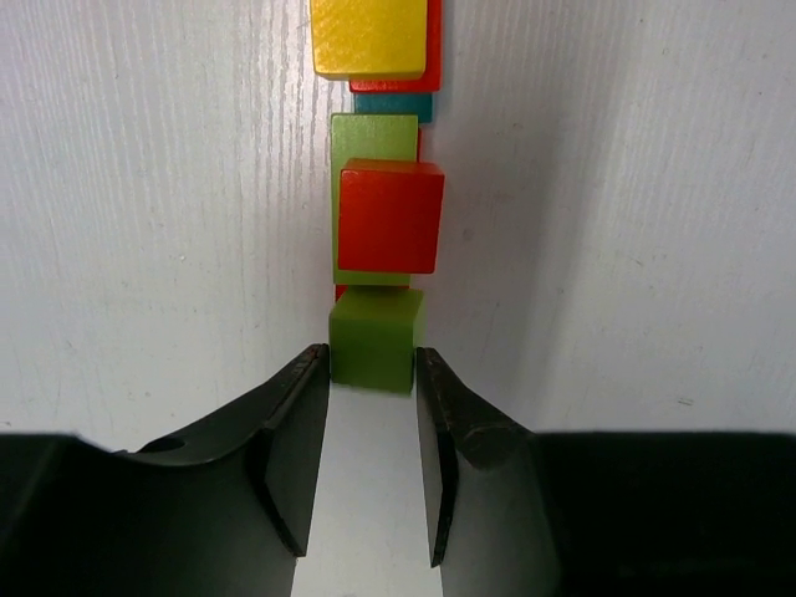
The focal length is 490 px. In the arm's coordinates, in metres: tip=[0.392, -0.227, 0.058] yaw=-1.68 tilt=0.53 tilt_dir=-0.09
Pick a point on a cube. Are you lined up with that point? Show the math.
Cube: at (373, 337)
Spot straight below the gripper: (371, 358)
Gap right in the picture ≈ 0.002 m
Gap up in the picture ≈ 0.011 m
Picture right, in the arm's axes = (cos(yaw), sin(yaw)) = (cos(-1.68), sin(-1.68)) = (-0.109, -0.994)
Picture up, in the arm's axes = (-sin(yaw), cos(yaw)) = (0.994, -0.109)
Move = gap right × picture right + gap up × picture up = 0.002 × (-0.109, -0.994) + 0.011 × (0.994, -0.109) = (0.011, -0.003) m
New position = tip + move = (0.392, -0.227) + (0.011, -0.003) = (0.403, -0.230) m
Distance to move = √(0.011² + (-0.003)²) = 0.011 m
Lined up (within 0.02 m)? 0.011 < 0.02, so yes
